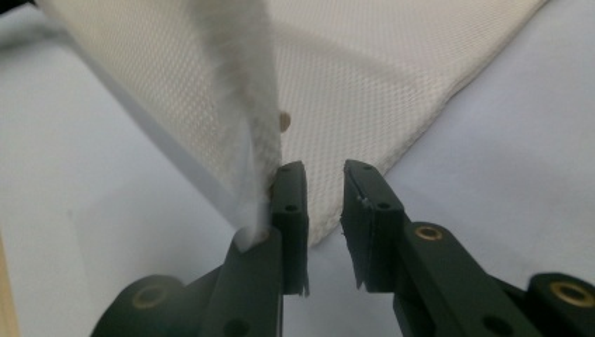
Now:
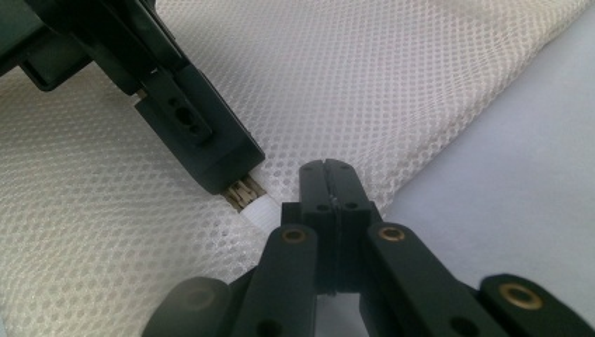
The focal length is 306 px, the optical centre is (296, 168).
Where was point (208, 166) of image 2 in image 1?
moved
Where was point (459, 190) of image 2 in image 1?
hidden
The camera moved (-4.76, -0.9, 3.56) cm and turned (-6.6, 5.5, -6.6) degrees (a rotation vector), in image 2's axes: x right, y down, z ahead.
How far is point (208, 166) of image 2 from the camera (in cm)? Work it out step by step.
Same point in image 1: it moved, so can't triangulate
Estimated depth ~ 9.3 cm
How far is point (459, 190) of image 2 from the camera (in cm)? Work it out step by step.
Same point in image 1: hidden, so can't triangulate
Estimated depth ~ 12.0 cm
